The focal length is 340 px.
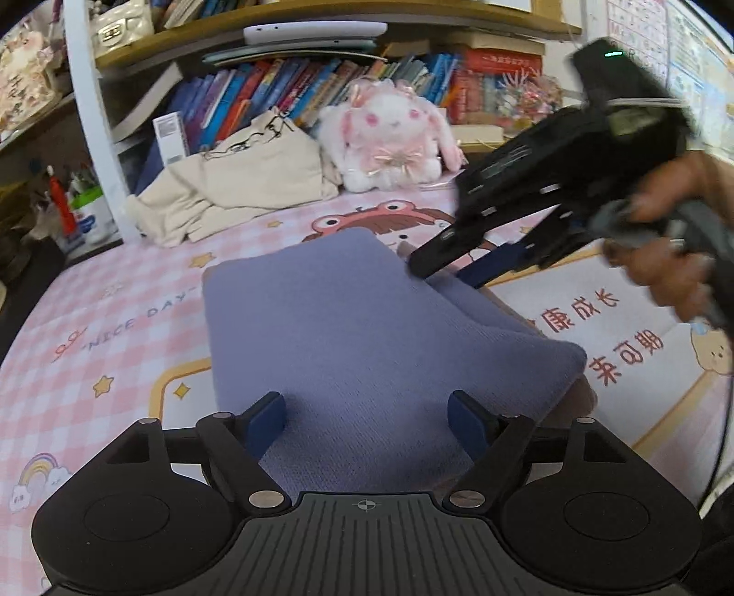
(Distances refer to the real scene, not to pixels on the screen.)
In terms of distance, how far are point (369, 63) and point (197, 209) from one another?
0.40 m

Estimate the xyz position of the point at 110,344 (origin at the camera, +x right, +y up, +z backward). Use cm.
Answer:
(-26.3, -2.8, -27.8)

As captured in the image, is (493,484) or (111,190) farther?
(111,190)

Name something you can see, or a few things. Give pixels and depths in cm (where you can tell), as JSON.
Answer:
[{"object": "folded lavender-blue garment", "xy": [367, 321]}, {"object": "bookshelf", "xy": [321, 87], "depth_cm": 48.9}, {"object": "pink plush rabbit", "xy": [390, 138], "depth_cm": 43.9}, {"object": "cream garment", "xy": [239, 184], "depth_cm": 45.5}]

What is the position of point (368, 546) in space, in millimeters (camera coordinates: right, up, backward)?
(0, -39, -49)

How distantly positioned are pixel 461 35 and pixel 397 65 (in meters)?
0.17

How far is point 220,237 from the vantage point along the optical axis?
16.60 inches

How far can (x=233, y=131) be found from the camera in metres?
0.48

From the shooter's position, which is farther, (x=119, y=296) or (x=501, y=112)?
(x=501, y=112)

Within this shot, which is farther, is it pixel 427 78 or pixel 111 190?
pixel 427 78

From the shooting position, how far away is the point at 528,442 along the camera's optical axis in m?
0.08

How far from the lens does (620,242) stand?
14.0cm

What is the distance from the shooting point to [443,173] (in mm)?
529

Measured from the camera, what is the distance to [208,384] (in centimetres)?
23.4

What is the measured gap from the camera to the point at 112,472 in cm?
5.8

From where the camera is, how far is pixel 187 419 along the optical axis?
21.0 cm

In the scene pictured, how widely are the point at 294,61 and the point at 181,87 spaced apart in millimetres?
199

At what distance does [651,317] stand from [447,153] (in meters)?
0.38
